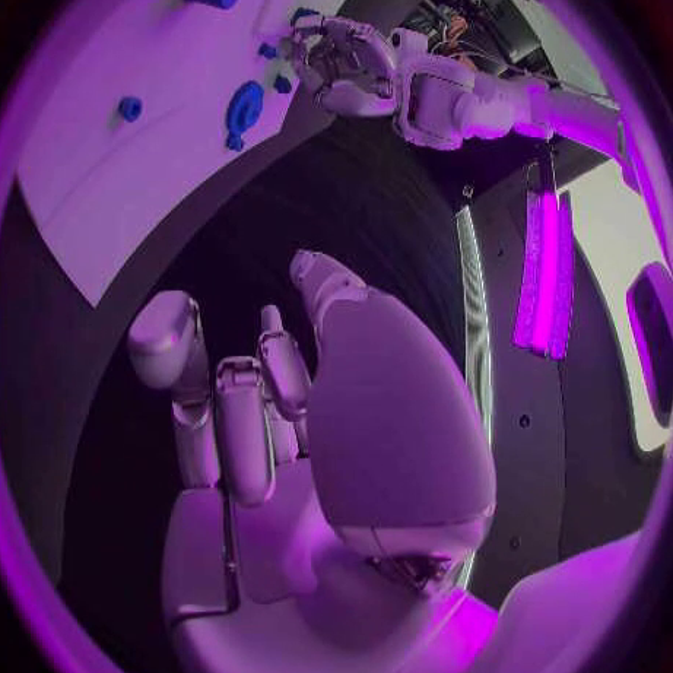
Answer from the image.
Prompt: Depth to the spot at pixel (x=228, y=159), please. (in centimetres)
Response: Roughly 22.9 cm from the viewpoint.

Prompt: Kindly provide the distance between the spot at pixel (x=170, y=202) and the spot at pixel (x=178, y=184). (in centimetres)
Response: About 2.0 cm.

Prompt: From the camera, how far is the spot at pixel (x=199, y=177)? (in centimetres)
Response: Maybe 19.4 cm.

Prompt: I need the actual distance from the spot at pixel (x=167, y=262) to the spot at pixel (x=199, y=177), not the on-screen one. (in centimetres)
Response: Roughly 12.0 cm in a straight line.

